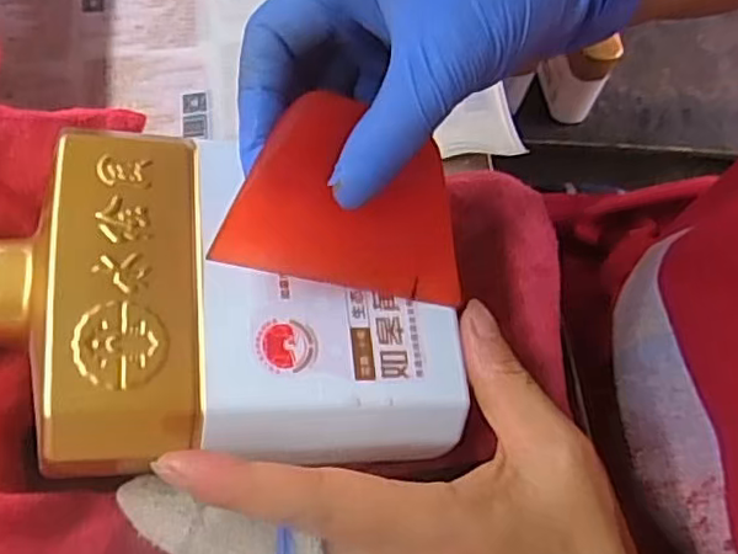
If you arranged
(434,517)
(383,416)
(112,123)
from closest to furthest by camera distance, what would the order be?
(434,517) < (383,416) < (112,123)

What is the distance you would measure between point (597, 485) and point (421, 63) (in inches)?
5.51

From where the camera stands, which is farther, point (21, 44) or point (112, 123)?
point (21, 44)

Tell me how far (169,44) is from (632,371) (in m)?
0.301

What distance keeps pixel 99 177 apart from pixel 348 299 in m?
0.090

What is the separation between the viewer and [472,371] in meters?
0.253

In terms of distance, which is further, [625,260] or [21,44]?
[625,260]

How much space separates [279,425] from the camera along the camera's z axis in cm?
22.7

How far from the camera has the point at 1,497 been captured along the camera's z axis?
222 mm

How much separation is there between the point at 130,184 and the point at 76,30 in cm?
23.4

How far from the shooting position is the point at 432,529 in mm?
214

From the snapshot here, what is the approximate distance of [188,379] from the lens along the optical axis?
21.9 centimetres

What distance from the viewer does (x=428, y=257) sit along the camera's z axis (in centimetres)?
25.5

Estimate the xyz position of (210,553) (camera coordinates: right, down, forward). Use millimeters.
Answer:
(-47, 81, 218)

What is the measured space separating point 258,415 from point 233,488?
2.7 cm

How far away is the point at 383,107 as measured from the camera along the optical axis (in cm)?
22.8

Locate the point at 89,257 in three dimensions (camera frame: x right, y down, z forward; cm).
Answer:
(-8.5, -0.6, 22.1)

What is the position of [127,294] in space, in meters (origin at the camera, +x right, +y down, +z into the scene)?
(-0.073, 0.005, 0.220)

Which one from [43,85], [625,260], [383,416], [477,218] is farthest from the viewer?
[625,260]

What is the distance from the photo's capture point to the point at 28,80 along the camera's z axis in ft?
1.318

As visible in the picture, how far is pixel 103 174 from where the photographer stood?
9.17 inches

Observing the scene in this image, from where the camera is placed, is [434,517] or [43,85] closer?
[434,517]

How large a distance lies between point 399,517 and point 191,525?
61mm
